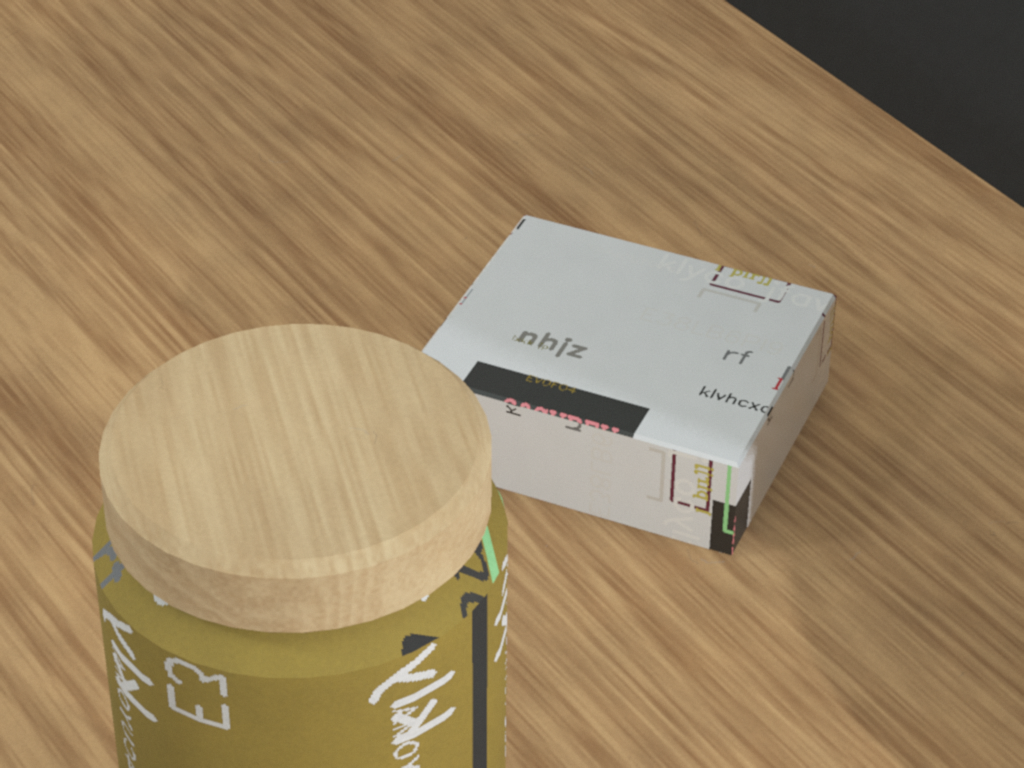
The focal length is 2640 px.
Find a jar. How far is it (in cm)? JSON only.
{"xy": [302, 559], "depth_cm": 39.0}
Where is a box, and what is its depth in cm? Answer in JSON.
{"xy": [637, 378], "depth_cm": 62.3}
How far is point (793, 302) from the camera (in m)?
0.65
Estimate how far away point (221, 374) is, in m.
0.42
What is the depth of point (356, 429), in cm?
41.4
